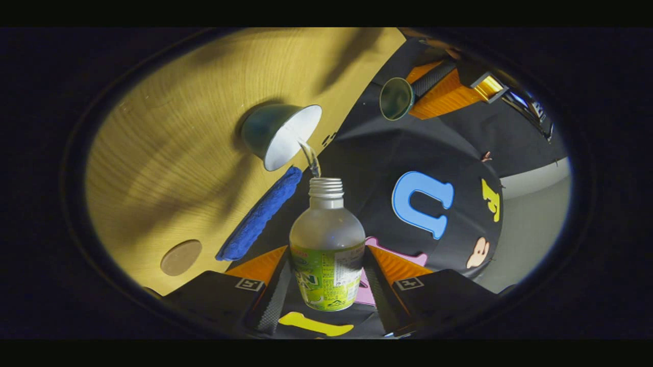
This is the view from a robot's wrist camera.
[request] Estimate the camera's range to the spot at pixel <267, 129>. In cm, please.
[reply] 10.6 centimeters
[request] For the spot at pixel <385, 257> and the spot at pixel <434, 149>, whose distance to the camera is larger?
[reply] the spot at pixel <434, 149>
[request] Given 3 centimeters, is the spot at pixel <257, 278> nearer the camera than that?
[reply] no
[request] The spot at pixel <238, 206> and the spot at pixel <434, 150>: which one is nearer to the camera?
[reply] the spot at pixel <238, 206>
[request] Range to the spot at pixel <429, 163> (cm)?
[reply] 54.3 centimeters
